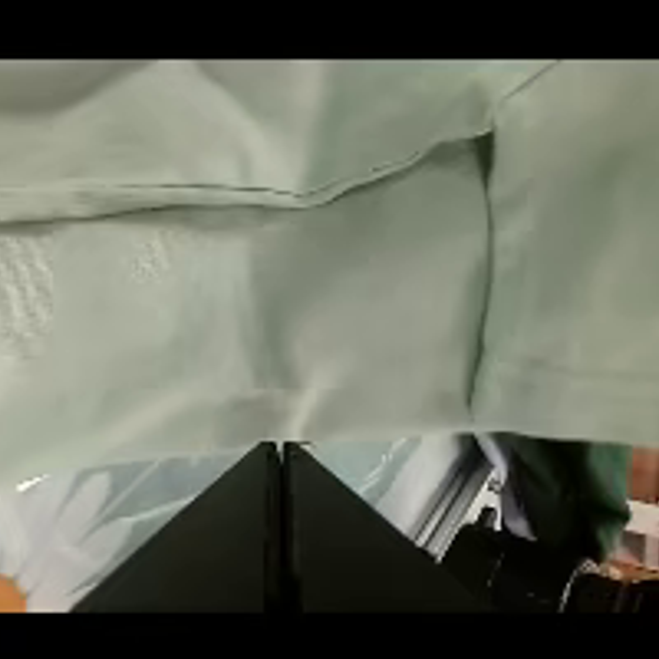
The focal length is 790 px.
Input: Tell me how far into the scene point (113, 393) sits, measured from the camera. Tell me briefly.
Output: The camera's distance to point (113, 393) comes out to 0.246 m.
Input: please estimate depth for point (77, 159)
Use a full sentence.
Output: From where the picture was taken, point (77, 159) is about 0.222 m away.
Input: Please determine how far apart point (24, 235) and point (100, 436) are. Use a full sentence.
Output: In the real scene, point (24, 235) and point (100, 436) are separated by 0.067 m, point to point.
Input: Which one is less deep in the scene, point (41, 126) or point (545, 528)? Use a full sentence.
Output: Between point (41, 126) and point (545, 528), the lens is nearest to point (41, 126).
